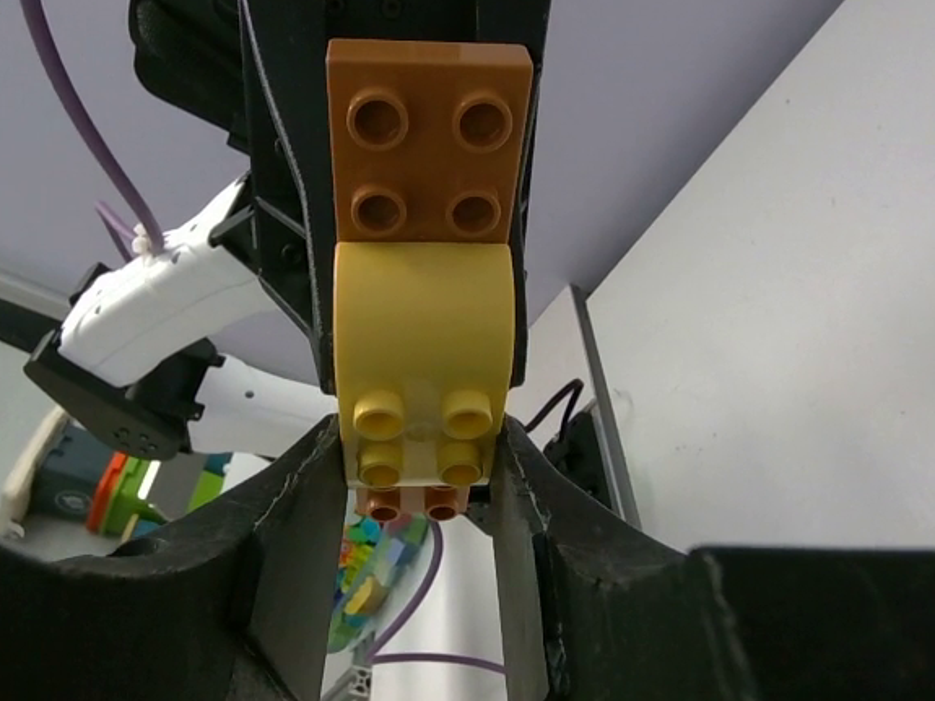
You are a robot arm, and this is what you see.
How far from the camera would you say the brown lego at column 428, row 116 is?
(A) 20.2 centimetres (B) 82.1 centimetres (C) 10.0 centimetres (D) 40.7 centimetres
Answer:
C
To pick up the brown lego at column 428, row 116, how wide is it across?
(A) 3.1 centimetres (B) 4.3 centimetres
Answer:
A
